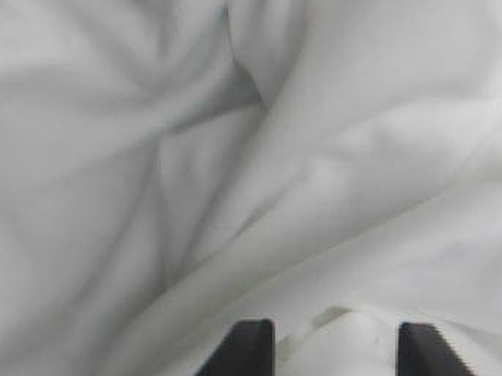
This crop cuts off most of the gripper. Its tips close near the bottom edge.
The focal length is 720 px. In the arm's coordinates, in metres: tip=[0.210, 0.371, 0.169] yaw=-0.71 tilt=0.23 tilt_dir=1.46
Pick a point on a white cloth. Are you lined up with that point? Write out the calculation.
White cloth: pixel (479, 101)
Where the gripper would land: (356, 293)
Error right in the image ≈ 0.025 m
Error up in the image ≈ 0.043 m
Image right, in the arm's axes = (cos(yaw), sin(yaw)) = (cos(-0.71), sin(-0.71)) = (0.758, -0.652)
Image up, in the arm's axes = (-sin(yaw), cos(yaw)) = (0.652, 0.758)
Move = error right * image right + error up * image up = 0.025 * (0.758, -0.652) + 0.043 * (0.652, 0.758) = (0.047, 0.016) m
Target = tip + move = (0.210, 0.371) + (0.047, 0.016) = (0.257, 0.387) m
Length of the move = sqrt(0.047^2 + 0.016^2) = 0.050 m
Lined up (within 0.02 m)? 0.050 >= 0.02, so no
